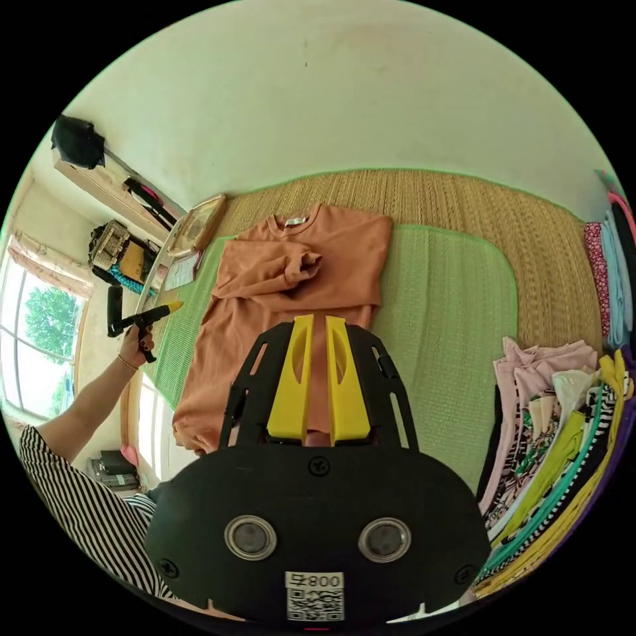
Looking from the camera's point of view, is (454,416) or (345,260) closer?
(454,416)

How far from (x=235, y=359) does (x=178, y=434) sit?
30.9 centimetres

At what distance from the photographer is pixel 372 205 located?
1.491 ft

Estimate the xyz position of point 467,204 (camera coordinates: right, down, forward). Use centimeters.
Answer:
(40.3, -32.5, 35.3)

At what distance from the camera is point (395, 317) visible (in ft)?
1.177

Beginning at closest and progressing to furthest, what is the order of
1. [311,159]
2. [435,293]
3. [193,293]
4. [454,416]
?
1. [454,416]
2. [435,293]
3. [311,159]
4. [193,293]

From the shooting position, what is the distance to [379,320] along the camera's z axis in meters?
0.369

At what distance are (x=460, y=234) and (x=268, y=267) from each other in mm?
517

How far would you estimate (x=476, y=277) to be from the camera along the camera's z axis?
1.020ft

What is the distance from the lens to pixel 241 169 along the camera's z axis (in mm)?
592

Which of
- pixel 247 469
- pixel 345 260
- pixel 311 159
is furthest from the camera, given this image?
pixel 311 159

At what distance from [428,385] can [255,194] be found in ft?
3.105

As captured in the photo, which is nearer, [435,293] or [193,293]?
[435,293]

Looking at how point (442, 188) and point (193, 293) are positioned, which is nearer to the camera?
point (442, 188)

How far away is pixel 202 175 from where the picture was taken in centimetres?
62.9

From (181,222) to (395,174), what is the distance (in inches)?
46.05

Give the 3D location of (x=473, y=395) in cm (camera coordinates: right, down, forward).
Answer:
(28.4, 13.6, 26.1)

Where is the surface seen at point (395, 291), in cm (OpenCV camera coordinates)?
(15.7, -6.6, 37.4)

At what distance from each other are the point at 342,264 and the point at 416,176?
40.5 cm

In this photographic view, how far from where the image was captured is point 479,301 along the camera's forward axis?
0.298 metres

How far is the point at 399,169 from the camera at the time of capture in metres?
0.455

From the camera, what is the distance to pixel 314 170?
56.3 cm

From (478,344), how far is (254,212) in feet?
2.784
